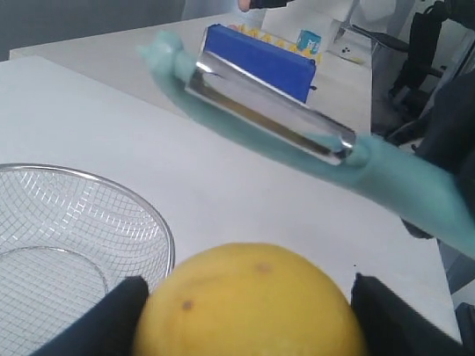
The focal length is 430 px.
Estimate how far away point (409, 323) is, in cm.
8.9
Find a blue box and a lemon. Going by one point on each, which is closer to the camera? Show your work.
Blue box: pixel (259, 66), depth ≈ 102.2 cm
Lemon: pixel (251, 337), depth ≈ 8.7 cm
Comparison: 8.7 < 102.2
Closer to the camera: lemon
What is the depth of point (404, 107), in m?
2.585
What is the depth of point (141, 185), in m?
0.523
